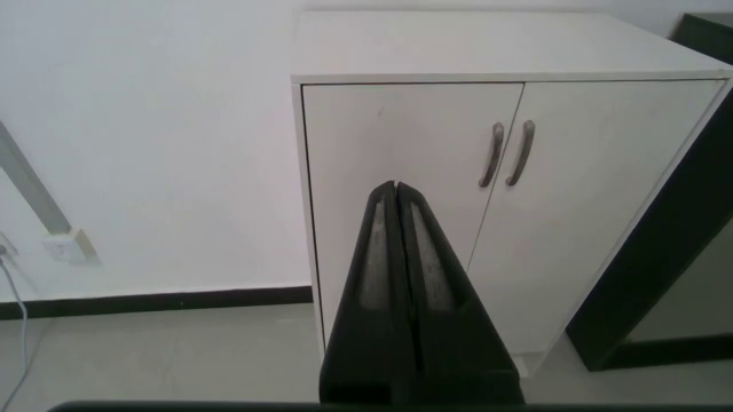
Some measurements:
**camera to the spot at pixel (523, 190) longer than camera to the spot at pixel (276, 85)?
A) Yes B) No**
B

**Compare the spot at pixel (698, 204) with the spot at pixel (599, 300): which one is closer to the camera?
A) the spot at pixel (698, 204) B) the spot at pixel (599, 300)**
A

**What's the camera depth reading for the spot at pixel (167, 88)?
A) 49.6 in B) 25.5 in**
B

**Please estimate how far the spot at pixel (698, 204) lies from the spot at pixel (526, 343).
A) 29.3 in B) 15.8 in**
B

**Range to the spot at pixel (525, 262)?
A) 23.9 in B) 48.7 in**
A

**How far from the camera would you say the spot at pixel (526, 343) is?
A) 68.7 in B) 331.2 in C) 31.3 in D) 150.9 in**
C

